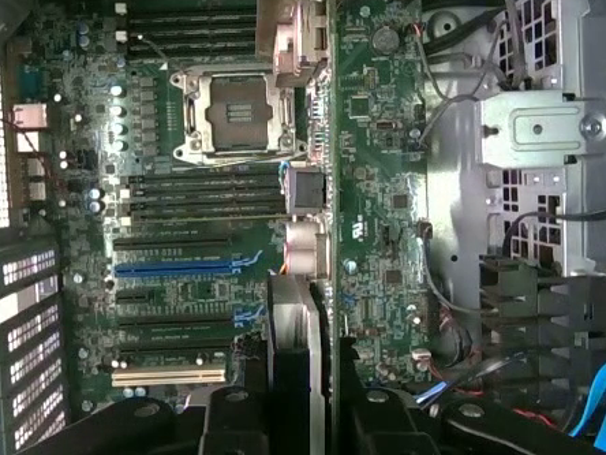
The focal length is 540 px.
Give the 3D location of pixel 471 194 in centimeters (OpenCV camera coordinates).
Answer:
(13.5, -2.7, 44.2)

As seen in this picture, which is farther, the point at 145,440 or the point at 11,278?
the point at 11,278

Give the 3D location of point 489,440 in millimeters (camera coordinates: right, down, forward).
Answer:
(32, 37, 97)

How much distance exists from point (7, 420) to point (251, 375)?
0.259m

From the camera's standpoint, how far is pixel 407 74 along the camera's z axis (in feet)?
1.363

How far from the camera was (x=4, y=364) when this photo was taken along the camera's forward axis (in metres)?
0.307

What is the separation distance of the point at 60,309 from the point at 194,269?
10.6cm

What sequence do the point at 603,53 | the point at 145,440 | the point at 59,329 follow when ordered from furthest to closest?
the point at 59,329 > the point at 603,53 > the point at 145,440

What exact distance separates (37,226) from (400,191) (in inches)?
10.90

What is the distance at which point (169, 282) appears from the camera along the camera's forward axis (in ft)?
1.348

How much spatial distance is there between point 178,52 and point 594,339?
0.348 meters

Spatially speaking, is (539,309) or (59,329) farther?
(59,329)

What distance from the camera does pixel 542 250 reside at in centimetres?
38.5

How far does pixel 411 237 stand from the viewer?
16.77 inches

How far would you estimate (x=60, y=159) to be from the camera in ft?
1.284

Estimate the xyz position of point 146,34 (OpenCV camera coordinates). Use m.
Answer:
(-0.118, -0.145, 0.391)

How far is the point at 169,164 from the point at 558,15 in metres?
0.284

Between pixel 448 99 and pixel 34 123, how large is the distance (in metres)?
0.297

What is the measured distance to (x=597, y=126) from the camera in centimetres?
35.0

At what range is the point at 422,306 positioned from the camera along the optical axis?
43.1 cm

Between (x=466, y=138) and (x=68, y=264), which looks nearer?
(x=68, y=264)

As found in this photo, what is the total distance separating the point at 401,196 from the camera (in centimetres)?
42.0

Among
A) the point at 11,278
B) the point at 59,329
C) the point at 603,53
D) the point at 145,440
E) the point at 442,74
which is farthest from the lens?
the point at 442,74
